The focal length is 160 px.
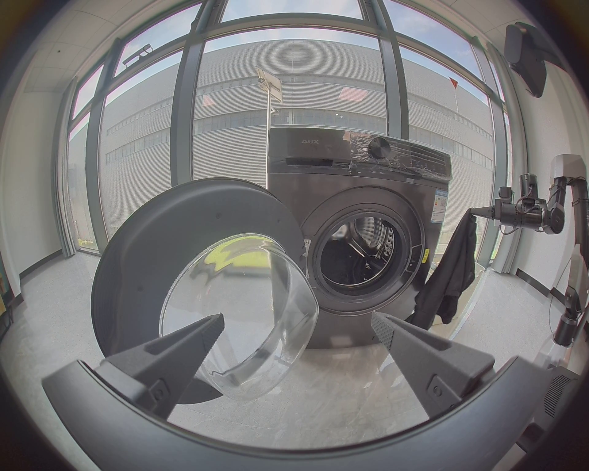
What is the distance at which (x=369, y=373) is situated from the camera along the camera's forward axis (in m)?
0.488

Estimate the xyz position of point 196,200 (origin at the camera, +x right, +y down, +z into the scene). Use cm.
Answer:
(-11.8, -4.2, 17.2)

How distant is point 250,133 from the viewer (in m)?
0.960

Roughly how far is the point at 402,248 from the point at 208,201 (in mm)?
557

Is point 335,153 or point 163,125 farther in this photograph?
point 163,125

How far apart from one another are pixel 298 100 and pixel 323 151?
0.865m

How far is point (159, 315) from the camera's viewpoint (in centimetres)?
14.7

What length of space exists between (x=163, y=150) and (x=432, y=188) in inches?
65.16

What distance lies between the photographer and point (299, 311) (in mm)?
325

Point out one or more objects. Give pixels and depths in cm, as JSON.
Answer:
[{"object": "open door", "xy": [197, 269], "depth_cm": 19.0}]

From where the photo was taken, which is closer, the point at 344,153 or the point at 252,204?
the point at 252,204

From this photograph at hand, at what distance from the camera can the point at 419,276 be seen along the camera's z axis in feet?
1.622

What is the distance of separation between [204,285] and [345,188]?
0.391m

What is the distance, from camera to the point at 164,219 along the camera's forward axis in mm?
143

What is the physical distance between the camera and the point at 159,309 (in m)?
0.148

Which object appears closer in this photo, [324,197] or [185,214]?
[185,214]

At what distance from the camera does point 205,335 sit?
7.4cm

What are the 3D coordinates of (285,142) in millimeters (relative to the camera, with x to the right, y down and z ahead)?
(-22, -238, 375)
